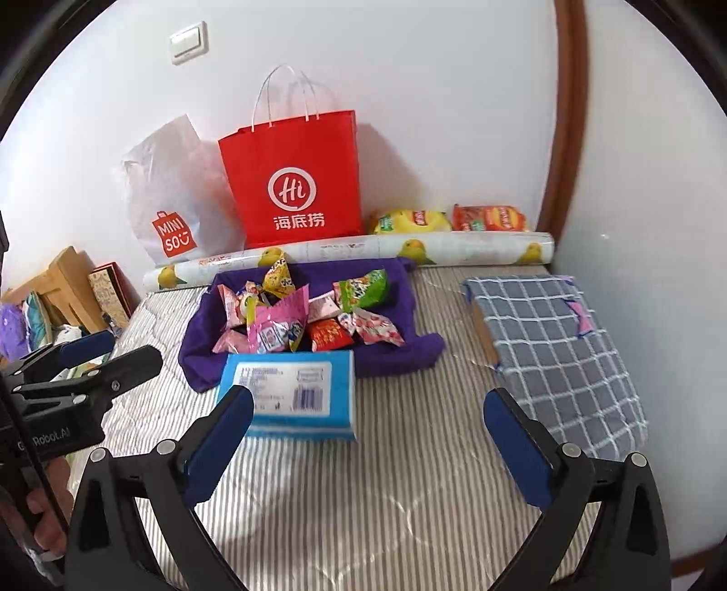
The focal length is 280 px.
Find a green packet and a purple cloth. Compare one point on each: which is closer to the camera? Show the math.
Green packet: at (364, 292), depth ≈ 39.5 cm
Purple cloth: at (203, 366), depth ≈ 33.0 cm
Depths: 33.0 < 39.5
Answer: purple cloth
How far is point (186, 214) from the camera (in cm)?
41.0
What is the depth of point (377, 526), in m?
0.219
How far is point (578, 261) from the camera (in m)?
0.521
